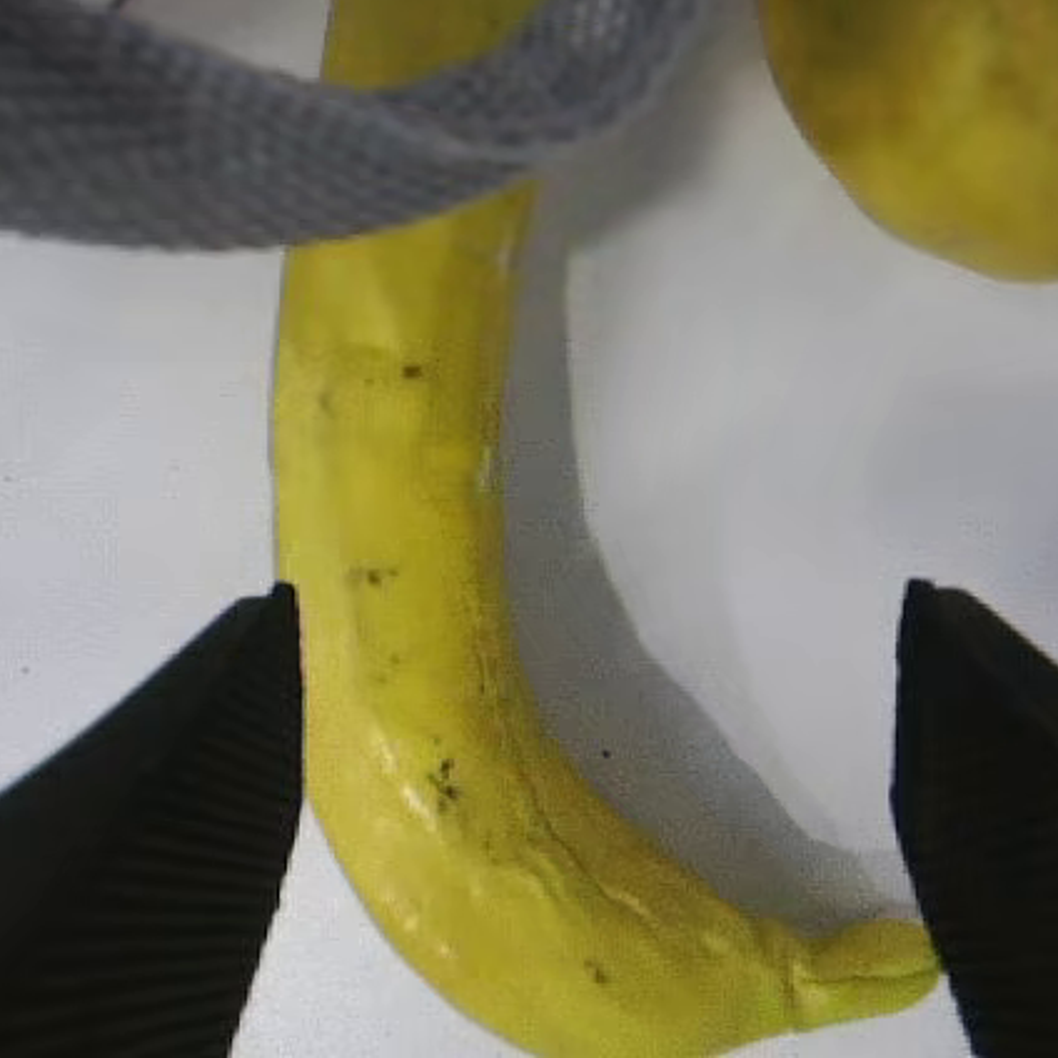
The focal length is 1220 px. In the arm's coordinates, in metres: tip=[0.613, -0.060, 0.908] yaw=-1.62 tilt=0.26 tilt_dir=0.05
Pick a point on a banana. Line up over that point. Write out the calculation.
Banana: at (412, 585)
Where the gripper would land: (597, 468)
Gap right in the image: about -0.028 m
Gap up in the image: about -0.010 m
Image right, in the arm's axes = (cos(yaw), sin(yaw)) = (cos(-1.62), sin(-1.62)) = (-0.049, -0.999)
Image up, in the arm's axes = (-sin(yaw), cos(yaw)) = (0.999, -0.049)
Move = gap right * image right + gap up * image up = -0.028 * (-0.049, -0.999) + (-0.010) * (0.999, -0.049) = (-0.009, 0.028) m
Goal = tip + move = (0.613, -0.060) + (-0.009, 0.028) = (0.604, -0.032) m
Length of the move = sqrt((-0.009)^2 + 0.028^2) = 0.029 m
Lined up to begin with (within 0.02 m)? 0.029 >= 0.02, so no
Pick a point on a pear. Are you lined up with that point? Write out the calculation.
Pear: at (1049, 63)
Where the gripper would land: (597, 468)
Gap right in the image: about 0.054 m
Gap up in the image: about 0.062 m
Image right, in the arm's axes = (cos(yaw), sin(yaw)) = (cos(-1.62), sin(-1.62)) = (-0.049, -0.999)
Image up, in the arm's axes = (-sin(yaw), cos(yaw)) = (0.999, -0.049)
Move = gap right * image right + gap up * image up = 0.054 * (-0.049, -0.999) + 0.062 * (0.999, -0.049) = (0.059, -0.057) m
Goal = tip + move = (0.613, -0.060) + (0.059, -0.057) = (0.672, -0.117) m
Length of the move = sqrt(0.059^2 + (-0.057)^2) = 0.082 m
Lined up (within 0.02 m)? 0.082 >= 0.02, so no
